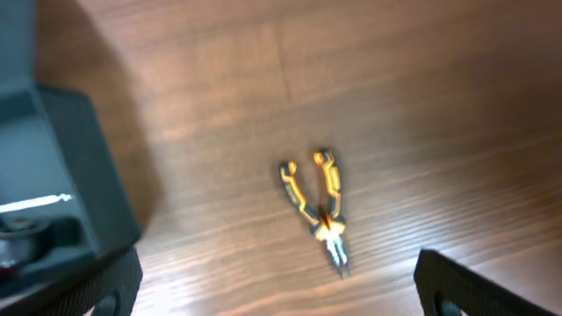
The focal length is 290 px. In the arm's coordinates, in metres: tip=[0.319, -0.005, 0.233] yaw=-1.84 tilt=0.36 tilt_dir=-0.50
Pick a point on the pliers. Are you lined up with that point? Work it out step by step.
Pliers: pixel (327, 220)
Spot straight below the gripper: (262, 168)
Offset right in the picture ≈ 0.080 m
Offset up in the picture ≈ -0.066 m
Picture right, in the arm's axes = (cos(yaw), sin(yaw)) = (cos(-1.84), sin(-1.84)) = (-0.266, -0.964)
Picture up, in the arm's axes = (-sin(yaw), cos(yaw)) = (0.964, -0.266)
Move = offset right × picture right + offset up × picture up = 0.080 × (-0.266, -0.964) + (-0.066) × (0.964, -0.266) = (-0.085, -0.060) m
Target = tip + move = (0.319, -0.005) + (-0.085, -0.060) = (0.234, -0.065) m
Length of the move = √((-0.085)² + (-0.060)²) = 0.104 m
Lined up (within 0.02 m)? 0.104 ≥ 0.02, so no
